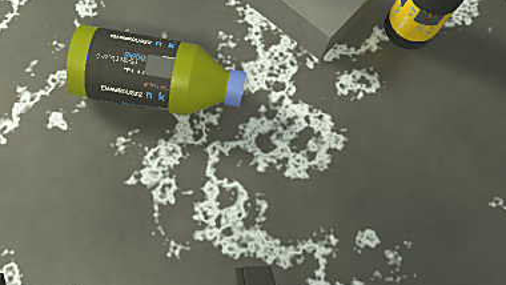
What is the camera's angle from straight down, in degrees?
20 degrees.

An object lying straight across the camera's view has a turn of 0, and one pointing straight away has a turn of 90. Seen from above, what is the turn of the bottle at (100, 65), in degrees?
9 degrees.

